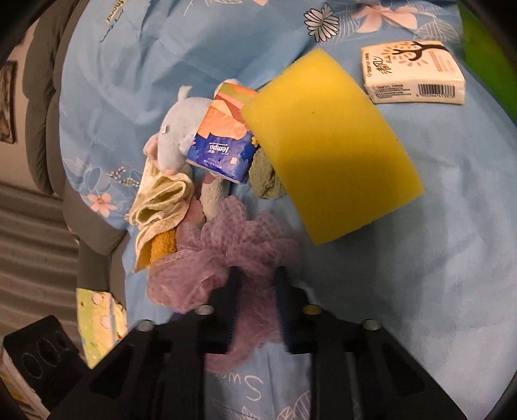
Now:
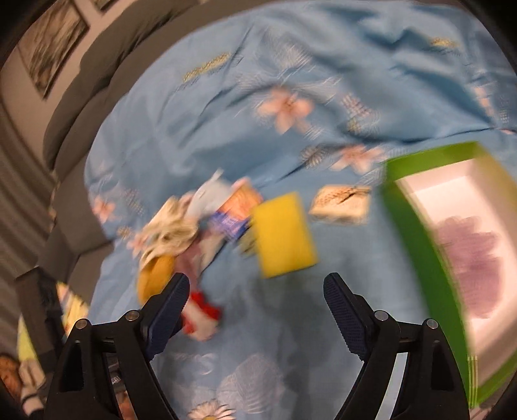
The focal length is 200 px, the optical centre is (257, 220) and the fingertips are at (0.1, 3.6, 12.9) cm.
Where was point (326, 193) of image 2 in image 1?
[380, 49]
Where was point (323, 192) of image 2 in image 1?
[373, 49]
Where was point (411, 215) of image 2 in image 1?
out of view
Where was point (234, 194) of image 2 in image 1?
[214, 102]
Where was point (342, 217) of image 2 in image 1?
[431, 85]
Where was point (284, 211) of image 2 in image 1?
[320, 83]
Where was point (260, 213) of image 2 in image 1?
[269, 106]
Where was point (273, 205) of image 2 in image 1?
[290, 82]
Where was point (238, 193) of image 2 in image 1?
[220, 97]
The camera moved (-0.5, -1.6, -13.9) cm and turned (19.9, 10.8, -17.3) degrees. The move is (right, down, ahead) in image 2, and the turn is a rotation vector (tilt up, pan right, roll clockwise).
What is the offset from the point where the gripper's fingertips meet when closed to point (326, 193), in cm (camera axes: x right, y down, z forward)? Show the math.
In image 1: (380, 49)
Lens distortion: too large to triangulate
Depth by eye ≈ 27.1 cm
Right of the camera ≈ 9.9 cm
Down from the camera ≈ -3.9 cm
Offset = (right, down, depth) − fingertips = (9.9, -3.9, 27.1) − (0.1, 3.6, 12.9) = (9.8, -7.5, 14.2) cm
Between the fingers? no
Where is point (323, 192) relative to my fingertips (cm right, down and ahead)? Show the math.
In image 1: (373, 49)
Lens distortion: too large to triangulate
Depth by eye ≈ 27.4 cm
Right of the camera ≈ 9.5 cm
Down from the camera ≈ -4.2 cm
Offset = (right, down, depth) − fingertips = (9.5, -4.2, 27.4) − (0.1, 3.6, 12.9) = (9.4, -7.8, 14.5) cm
Between the fingers? no
